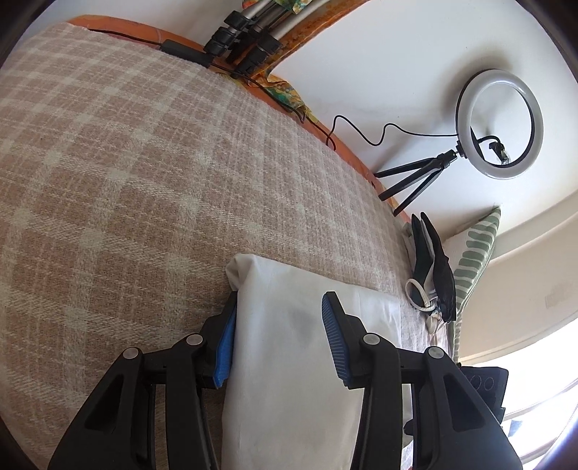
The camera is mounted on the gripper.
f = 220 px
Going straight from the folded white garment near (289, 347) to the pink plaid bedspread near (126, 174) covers 0.138 meters.
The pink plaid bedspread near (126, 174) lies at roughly 0.100 meters from the camera.
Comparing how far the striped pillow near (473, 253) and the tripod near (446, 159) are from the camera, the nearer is the tripod.
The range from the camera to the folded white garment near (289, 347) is 0.117 meters.
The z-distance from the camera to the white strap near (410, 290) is 0.337 meters.
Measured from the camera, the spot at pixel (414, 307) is 0.353 meters away.
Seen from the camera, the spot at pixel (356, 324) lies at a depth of 0.090 meters.
